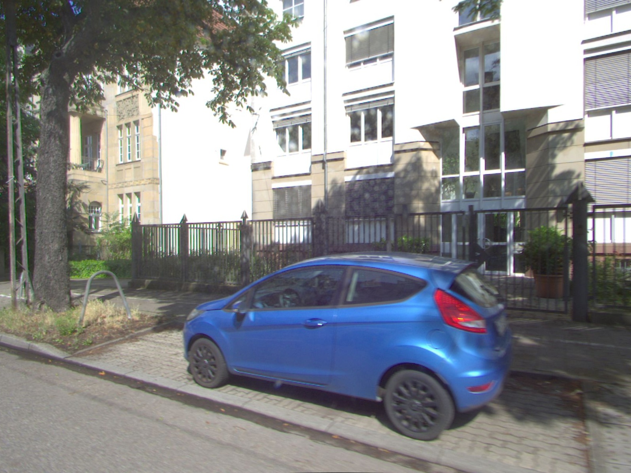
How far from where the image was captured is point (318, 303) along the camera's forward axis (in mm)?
5046

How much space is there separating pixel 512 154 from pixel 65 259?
19304mm

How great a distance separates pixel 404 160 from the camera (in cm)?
1437

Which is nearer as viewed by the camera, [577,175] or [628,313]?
[628,313]

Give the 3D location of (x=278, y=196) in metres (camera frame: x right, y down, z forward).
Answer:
(-1.63, -1.71, 17.68)

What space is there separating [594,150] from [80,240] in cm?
2345

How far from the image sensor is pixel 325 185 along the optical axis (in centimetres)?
1609

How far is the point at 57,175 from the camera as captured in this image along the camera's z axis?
320 inches

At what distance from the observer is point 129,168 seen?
23818 millimetres

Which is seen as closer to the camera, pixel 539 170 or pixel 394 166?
pixel 539 170

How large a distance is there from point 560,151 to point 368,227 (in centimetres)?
693

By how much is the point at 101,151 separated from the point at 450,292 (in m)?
28.0

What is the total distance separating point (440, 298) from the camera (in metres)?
3.17

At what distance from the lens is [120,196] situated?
24.5m

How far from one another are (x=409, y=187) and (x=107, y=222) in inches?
769

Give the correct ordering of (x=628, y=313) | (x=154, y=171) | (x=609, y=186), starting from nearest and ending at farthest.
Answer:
(x=628, y=313), (x=609, y=186), (x=154, y=171)

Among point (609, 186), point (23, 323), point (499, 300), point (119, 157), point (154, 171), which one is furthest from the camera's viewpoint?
point (119, 157)

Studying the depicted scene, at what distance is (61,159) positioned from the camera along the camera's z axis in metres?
8.18

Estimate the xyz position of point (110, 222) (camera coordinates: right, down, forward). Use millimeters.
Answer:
(-12671, -811, 24793)

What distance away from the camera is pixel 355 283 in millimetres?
3655

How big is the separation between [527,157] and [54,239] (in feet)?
43.8

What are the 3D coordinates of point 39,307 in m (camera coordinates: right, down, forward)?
(-5.39, 1.34, 7.88)

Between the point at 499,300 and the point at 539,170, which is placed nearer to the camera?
the point at 499,300
